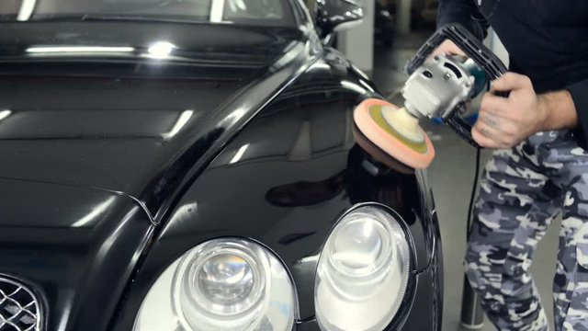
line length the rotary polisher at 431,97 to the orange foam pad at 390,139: 10 cm
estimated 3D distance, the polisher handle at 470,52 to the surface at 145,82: 57 cm
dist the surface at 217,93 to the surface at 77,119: 24 cm
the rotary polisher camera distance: 166 cm
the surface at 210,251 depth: 147 cm
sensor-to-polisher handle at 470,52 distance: 170 cm
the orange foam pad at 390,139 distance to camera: 164 cm
